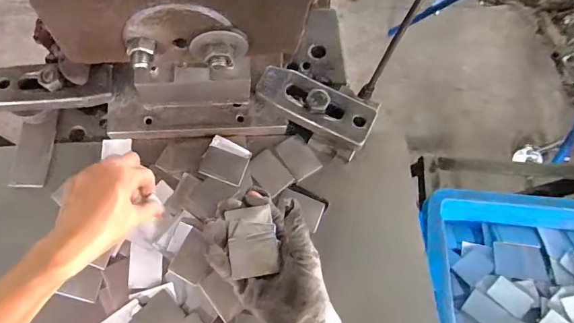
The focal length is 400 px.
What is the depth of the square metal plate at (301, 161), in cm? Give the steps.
Endpoints: (285, 139), (311, 175)
True span ≈ 5.1 cm
Apparent span = sqrt((311 - 285)^2 + (175 - 139)^2) = 44 px
Depth = focal length * true span / apparent span = 400 * 5.1 / 44 = 46.4 cm
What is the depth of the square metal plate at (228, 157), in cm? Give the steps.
Endpoints: (204, 152), (247, 169)
True span ≈ 5.2 cm
Apparent span = sqrt((247 - 204)^2 + (169 - 152)^2) = 46 px
Depth = focal length * true span / apparent span = 400 * 5.2 / 46 = 45.2 cm
